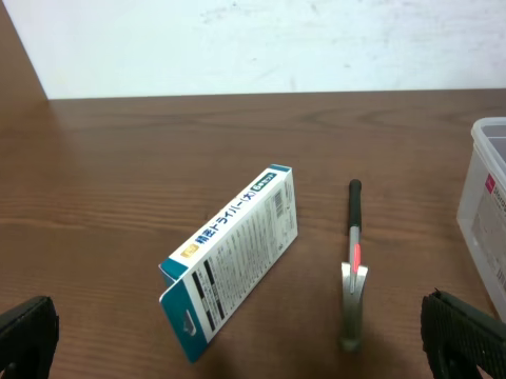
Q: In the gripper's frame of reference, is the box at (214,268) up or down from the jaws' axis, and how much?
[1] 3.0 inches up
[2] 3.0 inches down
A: 2
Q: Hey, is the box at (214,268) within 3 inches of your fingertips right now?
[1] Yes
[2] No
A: 2
